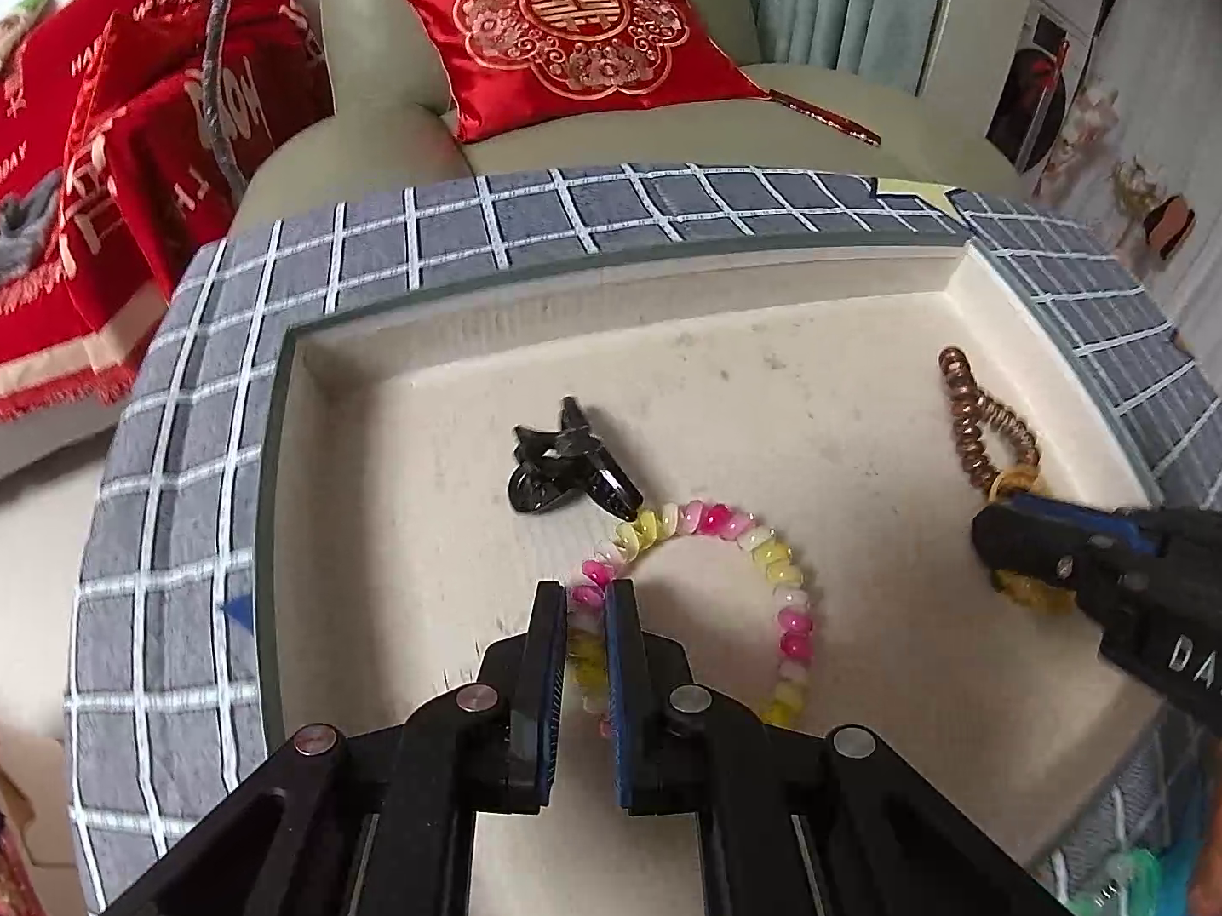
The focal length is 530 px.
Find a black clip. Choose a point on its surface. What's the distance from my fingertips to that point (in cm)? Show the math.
Where the fingertips would meet: at (586, 598), depth ≈ 13.1 cm
Black clip: at (565, 467), depth ≈ 14.1 cm
Forward = object depth − fingertip depth = 14.1 − 13.1 = 1.0 cm
Right of the fingertips ≈ -0.6 cm
Down from the fingertips ≈ -3.3 cm
Distance = √(forward² + right² + down²) = √(1.0² + (-0.6)² + (-3.3)²) = 3.5 cm
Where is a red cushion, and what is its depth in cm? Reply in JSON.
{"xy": [574, 25], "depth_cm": 49.4}
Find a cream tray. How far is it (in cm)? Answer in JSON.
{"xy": [753, 323], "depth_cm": 18.8}
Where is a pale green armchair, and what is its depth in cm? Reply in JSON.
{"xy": [378, 50], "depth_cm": 57.5}
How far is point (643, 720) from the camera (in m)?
0.076
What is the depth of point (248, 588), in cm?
13.6
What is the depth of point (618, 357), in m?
0.178
